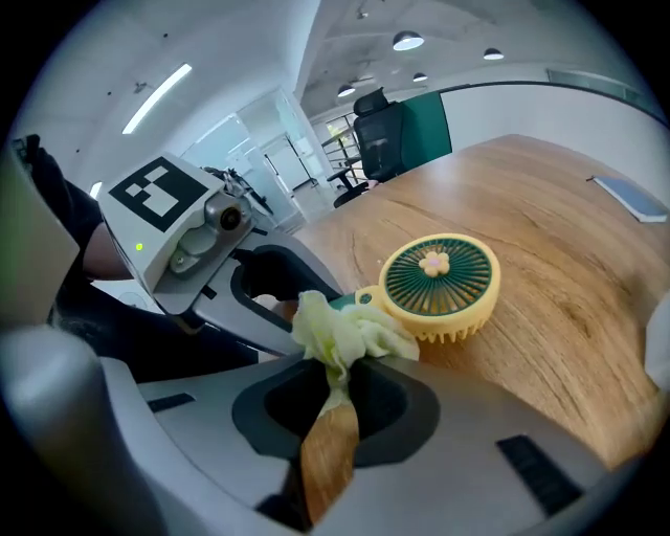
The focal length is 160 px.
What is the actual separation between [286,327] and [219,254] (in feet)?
0.241

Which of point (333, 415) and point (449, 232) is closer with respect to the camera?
point (333, 415)

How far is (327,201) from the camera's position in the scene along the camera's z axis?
121.48 inches

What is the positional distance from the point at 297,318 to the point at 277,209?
137.00 inches

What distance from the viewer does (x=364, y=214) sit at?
26.3 cm

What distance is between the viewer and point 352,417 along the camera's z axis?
0.092 metres

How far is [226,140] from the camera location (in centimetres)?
211.3

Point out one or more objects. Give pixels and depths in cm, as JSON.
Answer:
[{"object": "cloth", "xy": [344, 329], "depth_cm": 8.8}]

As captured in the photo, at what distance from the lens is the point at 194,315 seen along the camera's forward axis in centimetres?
8.2

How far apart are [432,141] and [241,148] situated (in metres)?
3.236

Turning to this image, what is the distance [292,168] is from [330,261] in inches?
197.34

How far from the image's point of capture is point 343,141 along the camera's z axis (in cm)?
216.0

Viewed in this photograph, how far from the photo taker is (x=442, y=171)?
262mm

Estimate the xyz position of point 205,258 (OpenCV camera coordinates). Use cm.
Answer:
(-9.4, -1.0, 9.3)

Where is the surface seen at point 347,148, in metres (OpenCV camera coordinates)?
(0.152, -2.033, 2.218)

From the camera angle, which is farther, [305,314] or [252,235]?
[252,235]

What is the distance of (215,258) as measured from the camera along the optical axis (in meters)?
0.099

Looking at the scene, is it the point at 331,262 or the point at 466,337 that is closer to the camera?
the point at 466,337
